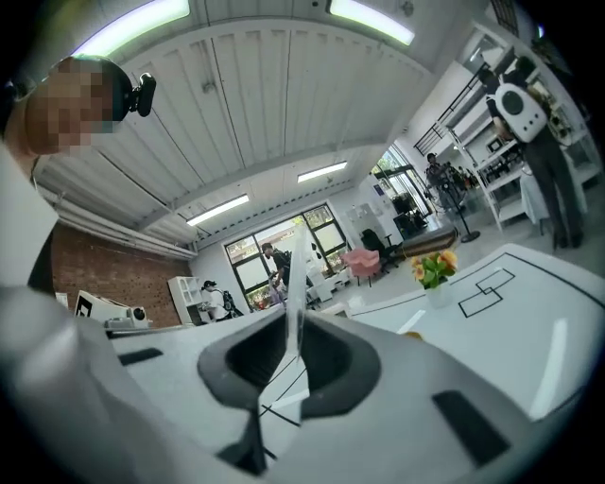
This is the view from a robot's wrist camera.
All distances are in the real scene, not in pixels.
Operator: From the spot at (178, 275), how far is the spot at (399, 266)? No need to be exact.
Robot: Around 5.1 m.
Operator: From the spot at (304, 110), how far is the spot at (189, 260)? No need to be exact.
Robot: Around 4.3 m.
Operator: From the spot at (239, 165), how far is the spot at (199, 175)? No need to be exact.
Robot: Around 0.6 m.
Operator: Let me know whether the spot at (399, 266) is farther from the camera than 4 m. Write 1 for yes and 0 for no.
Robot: 0
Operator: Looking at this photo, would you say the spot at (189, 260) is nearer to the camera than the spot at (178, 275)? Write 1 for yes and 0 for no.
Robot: 0
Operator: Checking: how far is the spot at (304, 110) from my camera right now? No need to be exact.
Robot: Around 1.6 m.
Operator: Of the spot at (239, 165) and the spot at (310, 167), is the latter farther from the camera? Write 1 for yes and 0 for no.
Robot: 1
